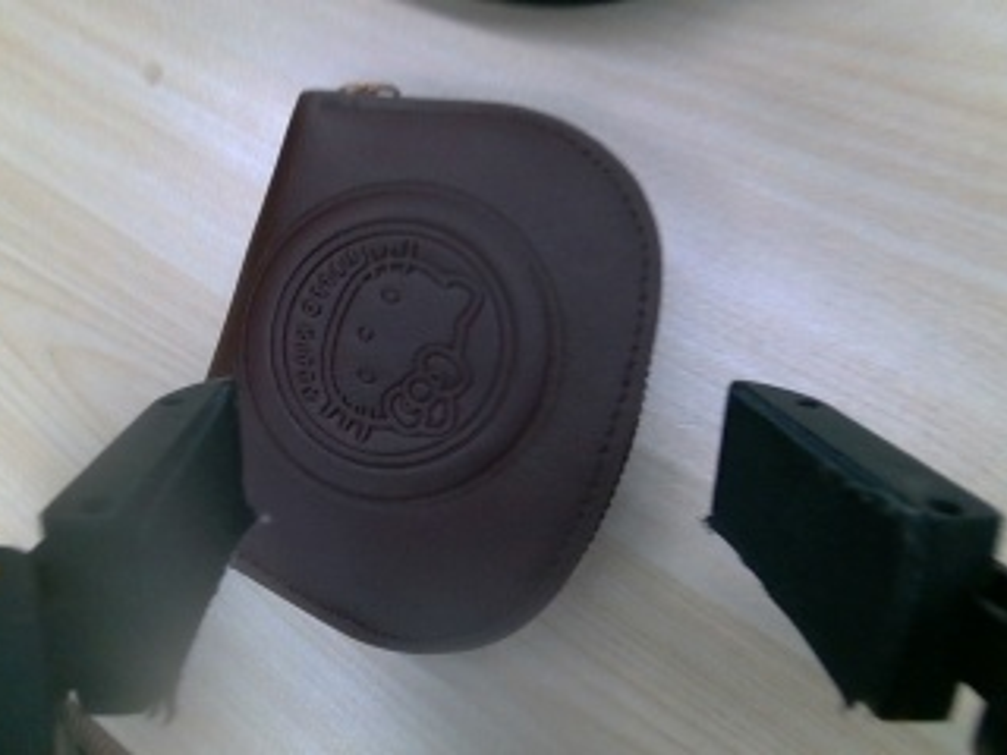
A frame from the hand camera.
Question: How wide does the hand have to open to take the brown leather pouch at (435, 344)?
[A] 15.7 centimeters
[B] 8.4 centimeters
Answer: B

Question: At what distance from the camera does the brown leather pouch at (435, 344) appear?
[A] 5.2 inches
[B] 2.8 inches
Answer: A

